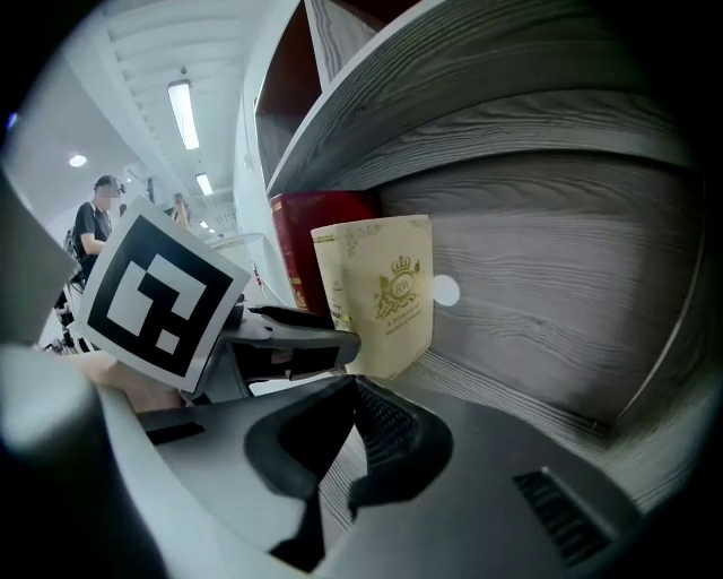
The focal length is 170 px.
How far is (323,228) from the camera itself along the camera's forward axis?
0.141m

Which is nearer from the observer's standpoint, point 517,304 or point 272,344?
point 272,344

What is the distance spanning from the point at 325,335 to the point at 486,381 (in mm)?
240

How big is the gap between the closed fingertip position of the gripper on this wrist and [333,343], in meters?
0.031

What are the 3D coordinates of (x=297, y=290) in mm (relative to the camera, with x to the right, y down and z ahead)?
(-86, 0, 223)

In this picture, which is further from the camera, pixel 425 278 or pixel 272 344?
pixel 425 278

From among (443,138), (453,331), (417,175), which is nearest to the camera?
(443,138)

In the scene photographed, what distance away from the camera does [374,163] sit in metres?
0.216

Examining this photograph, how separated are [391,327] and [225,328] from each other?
0.550ft

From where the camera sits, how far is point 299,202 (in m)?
0.188

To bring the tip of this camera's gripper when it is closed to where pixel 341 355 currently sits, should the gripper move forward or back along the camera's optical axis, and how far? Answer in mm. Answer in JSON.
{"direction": "forward", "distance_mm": 35}

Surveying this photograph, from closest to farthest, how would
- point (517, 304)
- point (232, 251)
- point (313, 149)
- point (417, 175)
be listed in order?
point (517, 304)
point (313, 149)
point (417, 175)
point (232, 251)

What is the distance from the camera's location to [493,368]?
19.8cm

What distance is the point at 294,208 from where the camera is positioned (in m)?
0.185

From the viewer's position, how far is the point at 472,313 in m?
0.209

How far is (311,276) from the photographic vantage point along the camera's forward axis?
218 mm

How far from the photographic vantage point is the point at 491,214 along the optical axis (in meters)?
0.150

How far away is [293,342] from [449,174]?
0.775 ft

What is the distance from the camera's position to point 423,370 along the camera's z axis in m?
0.246

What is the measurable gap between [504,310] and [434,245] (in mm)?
124

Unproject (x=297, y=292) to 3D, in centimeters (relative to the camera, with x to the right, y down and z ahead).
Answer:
(-8.6, 0.3, 22.5)

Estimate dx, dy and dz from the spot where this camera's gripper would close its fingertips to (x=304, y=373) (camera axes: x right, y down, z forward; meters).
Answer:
(-0.036, 0.011, 0.013)

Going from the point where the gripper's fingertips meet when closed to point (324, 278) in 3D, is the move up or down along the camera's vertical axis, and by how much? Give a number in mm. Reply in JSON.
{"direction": "up", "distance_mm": 64}

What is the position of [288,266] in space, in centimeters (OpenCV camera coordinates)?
(-9.5, -3.1, 21.2)

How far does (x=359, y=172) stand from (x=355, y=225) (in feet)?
0.548

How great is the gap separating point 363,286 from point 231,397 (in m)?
0.136
